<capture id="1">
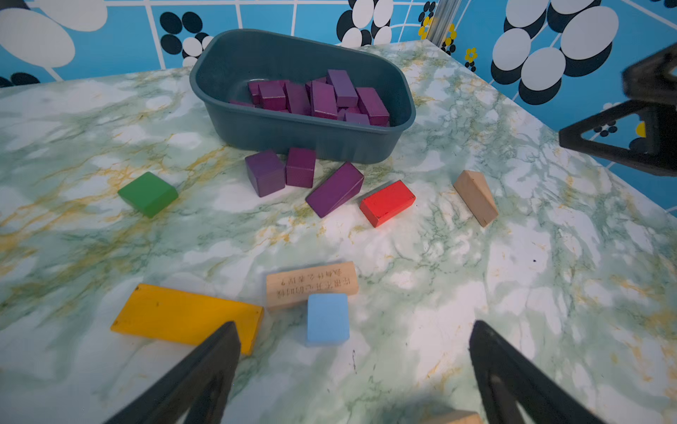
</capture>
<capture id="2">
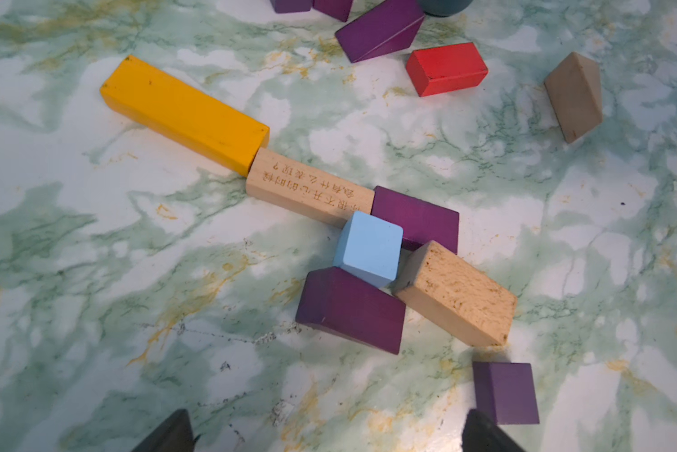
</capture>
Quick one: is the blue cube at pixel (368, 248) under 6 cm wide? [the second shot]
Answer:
yep
